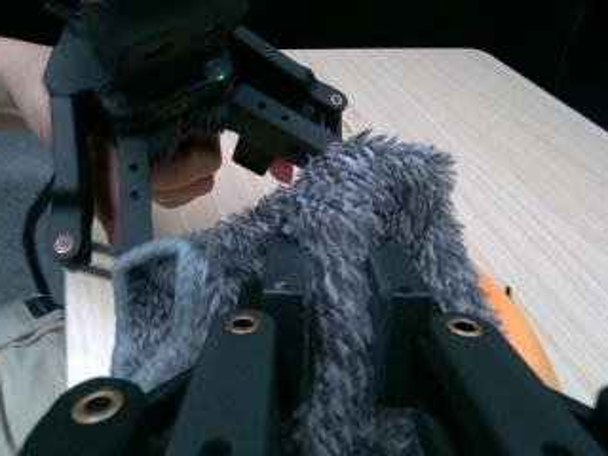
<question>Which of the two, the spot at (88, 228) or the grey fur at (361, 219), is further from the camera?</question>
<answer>spot at (88, 228)</answer>
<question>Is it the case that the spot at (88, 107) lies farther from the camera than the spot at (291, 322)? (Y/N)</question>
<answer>Y</answer>
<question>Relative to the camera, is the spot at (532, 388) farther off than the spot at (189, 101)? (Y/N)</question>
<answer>N</answer>
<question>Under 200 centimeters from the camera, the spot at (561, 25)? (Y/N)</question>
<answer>Y</answer>
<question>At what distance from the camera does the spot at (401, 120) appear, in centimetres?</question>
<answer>45.9</answer>
